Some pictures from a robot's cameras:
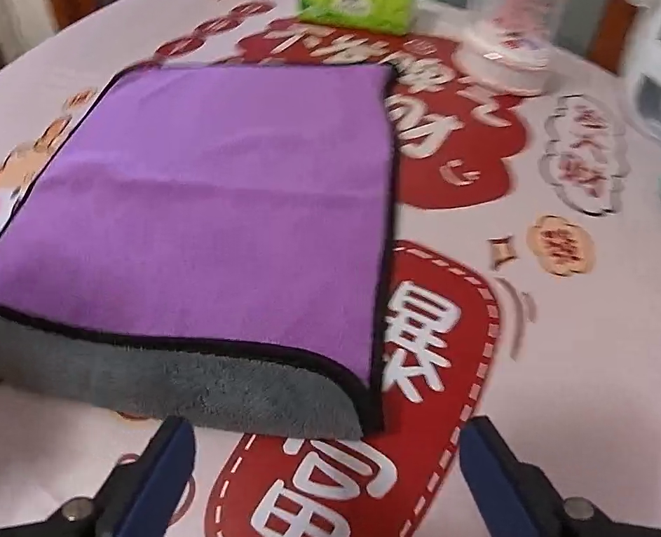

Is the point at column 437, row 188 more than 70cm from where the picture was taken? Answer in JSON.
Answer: {"result": false}
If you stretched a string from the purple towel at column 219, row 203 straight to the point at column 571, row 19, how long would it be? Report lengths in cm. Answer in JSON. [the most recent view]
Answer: {"result_cm": 59.4}
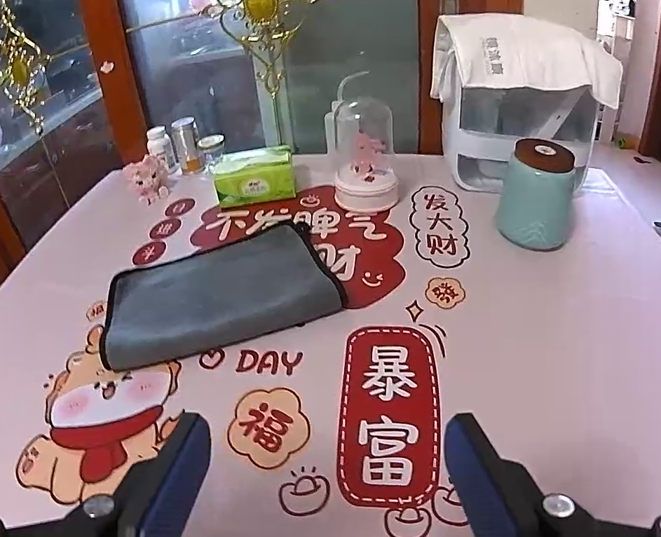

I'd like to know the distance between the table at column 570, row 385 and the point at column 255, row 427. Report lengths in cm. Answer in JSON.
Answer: {"result_cm": 33.0}
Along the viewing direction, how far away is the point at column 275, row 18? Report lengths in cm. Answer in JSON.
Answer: {"result_cm": 72.4}
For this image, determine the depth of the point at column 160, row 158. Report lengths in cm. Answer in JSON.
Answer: {"result_cm": 83.8}
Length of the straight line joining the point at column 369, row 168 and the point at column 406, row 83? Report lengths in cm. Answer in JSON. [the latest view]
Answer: {"result_cm": 26.5}
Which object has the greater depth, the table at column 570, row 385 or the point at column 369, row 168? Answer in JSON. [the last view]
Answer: {"result": "point at column 369, row 168"}
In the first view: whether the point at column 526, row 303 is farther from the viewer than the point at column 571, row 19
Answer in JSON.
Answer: {"result": false}
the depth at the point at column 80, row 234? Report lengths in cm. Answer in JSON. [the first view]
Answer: {"result_cm": 26.1}
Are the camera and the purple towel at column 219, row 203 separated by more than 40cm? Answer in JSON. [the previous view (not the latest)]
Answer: {"result": false}
